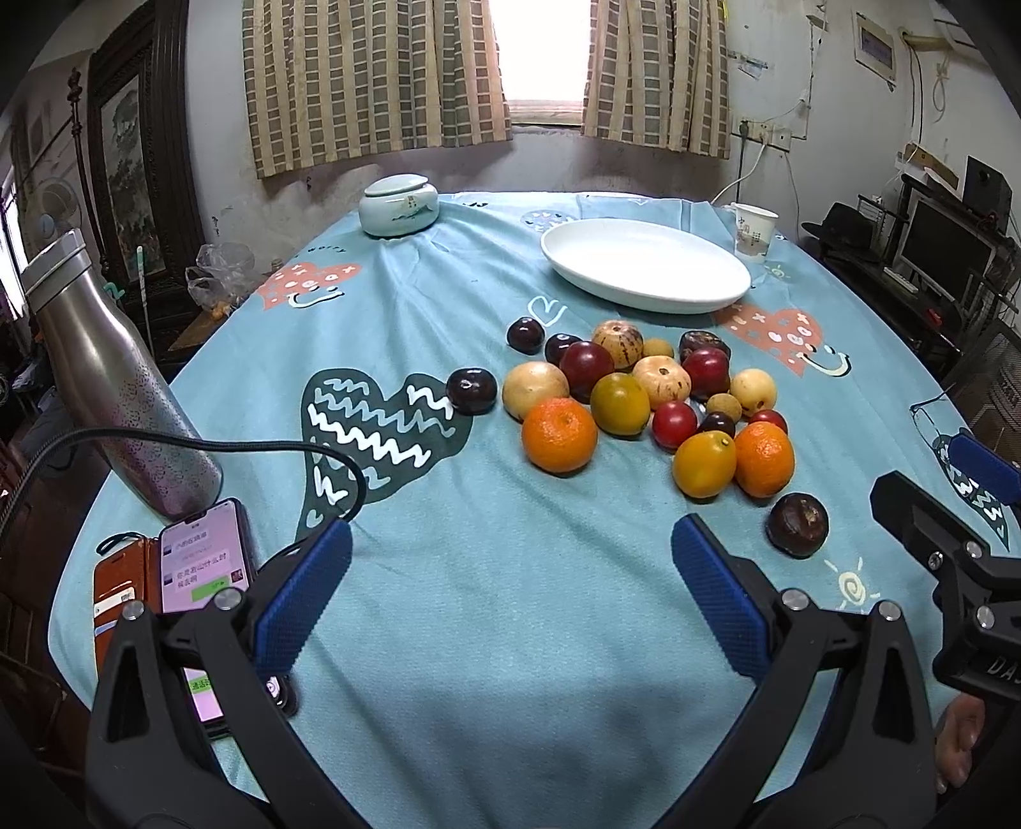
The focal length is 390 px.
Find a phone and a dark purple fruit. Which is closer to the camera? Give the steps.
Phone: pixel (203, 551), depth ~ 17.1 cm
Dark purple fruit: pixel (469, 387), depth ~ 26.6 cm
Depths: 17.1 < 26.6
Closer: phone
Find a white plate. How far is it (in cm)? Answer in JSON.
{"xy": [643, 266], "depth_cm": 45.2}
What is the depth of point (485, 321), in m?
0.36
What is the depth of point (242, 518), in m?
0.20
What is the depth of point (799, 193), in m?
0.99
